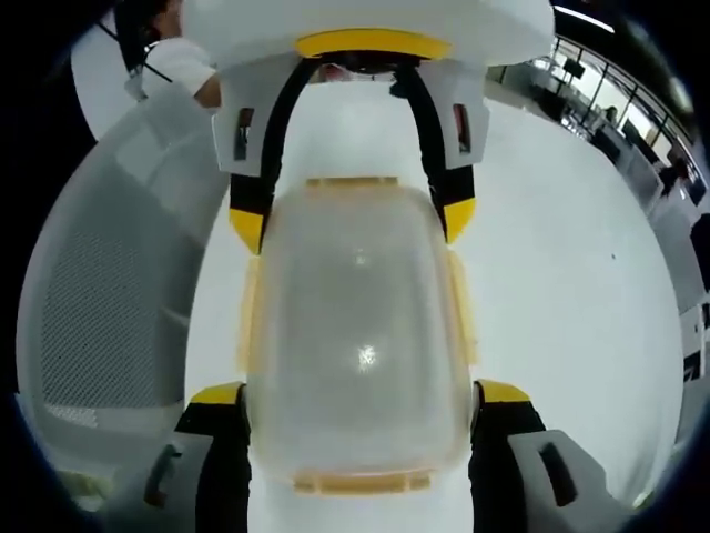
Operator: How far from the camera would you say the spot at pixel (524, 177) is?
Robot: Depth: 11.1 inches.
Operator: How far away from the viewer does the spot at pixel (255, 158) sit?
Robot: I'd estimate 3.6 inches.
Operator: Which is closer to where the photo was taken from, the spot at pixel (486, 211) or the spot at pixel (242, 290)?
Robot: That's the spot at pixel (242, 290).
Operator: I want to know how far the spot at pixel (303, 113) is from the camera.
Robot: Close to 13.6 inches.
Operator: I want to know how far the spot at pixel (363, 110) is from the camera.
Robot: 13.7 inches from the camera.
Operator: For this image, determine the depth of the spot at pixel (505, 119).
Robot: Somewhere near 15.1 inches.
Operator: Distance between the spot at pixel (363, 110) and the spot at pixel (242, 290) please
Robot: 14.2 inches
